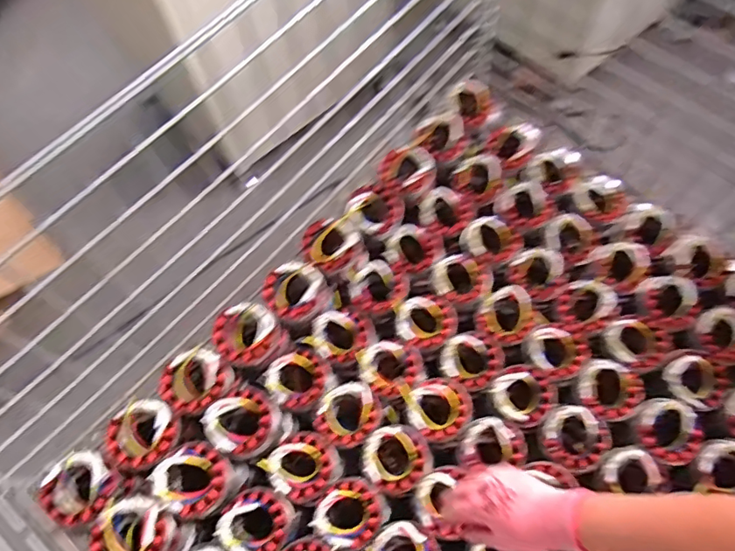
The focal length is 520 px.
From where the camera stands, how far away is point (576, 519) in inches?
17.14

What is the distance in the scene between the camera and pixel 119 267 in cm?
56.9

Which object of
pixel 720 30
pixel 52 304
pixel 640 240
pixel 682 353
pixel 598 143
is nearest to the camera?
pixel 52 304

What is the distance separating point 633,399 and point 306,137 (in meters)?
0.572

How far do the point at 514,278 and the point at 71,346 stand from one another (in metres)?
0.590

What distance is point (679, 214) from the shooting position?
86.0 centimetres

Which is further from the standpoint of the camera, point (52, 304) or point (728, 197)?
point (728, 197)

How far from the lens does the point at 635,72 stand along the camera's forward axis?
0.751 metres

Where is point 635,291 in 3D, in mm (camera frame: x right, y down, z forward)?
(420, 25, 786)

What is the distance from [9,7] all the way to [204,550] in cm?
173.1

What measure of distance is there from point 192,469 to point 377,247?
40.9 cm

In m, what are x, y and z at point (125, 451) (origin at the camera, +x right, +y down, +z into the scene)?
(-0.308, 0.228, 0.693)

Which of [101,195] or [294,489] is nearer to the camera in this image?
[101,195]

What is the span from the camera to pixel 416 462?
0.692 m

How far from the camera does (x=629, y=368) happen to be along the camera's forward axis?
28.54 inches

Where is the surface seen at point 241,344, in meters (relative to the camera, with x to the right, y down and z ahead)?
(-0.179, 0.100, 0.772)

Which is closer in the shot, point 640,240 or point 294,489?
point 294,489

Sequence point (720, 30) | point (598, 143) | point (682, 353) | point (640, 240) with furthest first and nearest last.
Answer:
1. point (598, 143)
2. point (640, 240)
3. point (682, 353)
4. point (720, 30)

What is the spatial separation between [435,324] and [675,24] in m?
0.519

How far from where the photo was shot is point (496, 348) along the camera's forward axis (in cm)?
75.8

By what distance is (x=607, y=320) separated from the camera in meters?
0.753

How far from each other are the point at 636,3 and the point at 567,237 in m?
0.339

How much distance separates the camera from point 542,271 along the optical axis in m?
0.845
